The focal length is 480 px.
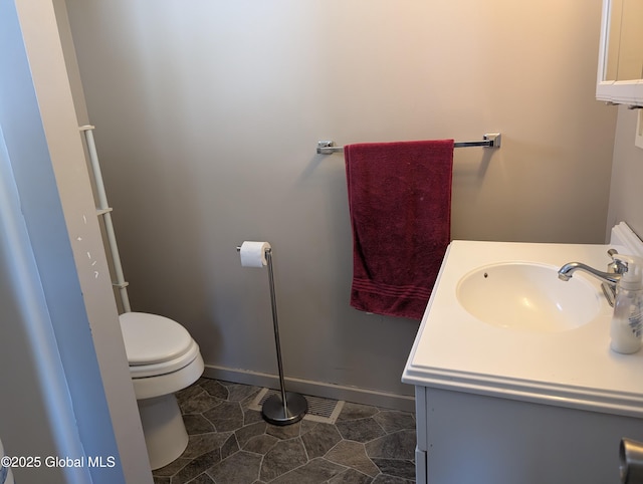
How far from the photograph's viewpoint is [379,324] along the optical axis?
6.77 ft

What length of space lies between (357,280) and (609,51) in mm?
1127

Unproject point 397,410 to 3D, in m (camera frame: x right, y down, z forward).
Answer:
(0.34, 0.75, 2.15)

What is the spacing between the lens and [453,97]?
1.67 meters

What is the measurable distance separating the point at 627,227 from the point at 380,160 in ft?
2.63

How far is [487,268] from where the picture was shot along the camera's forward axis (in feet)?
4.46

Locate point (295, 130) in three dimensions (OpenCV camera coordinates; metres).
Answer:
(-0.10, -0.45, 1.92)

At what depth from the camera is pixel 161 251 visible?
237 cm

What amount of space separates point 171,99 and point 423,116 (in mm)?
1094

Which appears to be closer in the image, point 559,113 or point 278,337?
point 559,113

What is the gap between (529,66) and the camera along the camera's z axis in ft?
5.13

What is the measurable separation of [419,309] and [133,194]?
146cm

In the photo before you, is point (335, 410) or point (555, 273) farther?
point (335, 410)

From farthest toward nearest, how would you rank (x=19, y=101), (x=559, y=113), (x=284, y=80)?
(x=284, y=80) > (x=559, y=113) > (x=19, y=101)

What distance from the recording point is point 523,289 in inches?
53.7

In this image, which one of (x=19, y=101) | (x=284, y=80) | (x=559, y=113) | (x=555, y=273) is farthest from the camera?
(x=284, y=80)

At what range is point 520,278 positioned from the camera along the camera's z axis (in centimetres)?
137

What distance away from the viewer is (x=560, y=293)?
130 cm

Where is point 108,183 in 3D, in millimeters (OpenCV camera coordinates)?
(-1051, -289, 2357)

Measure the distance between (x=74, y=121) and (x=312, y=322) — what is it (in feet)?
4.63

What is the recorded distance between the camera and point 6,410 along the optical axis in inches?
37.5

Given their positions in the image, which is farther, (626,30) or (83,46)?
(83,46)

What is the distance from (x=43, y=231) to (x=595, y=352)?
44.3 inches
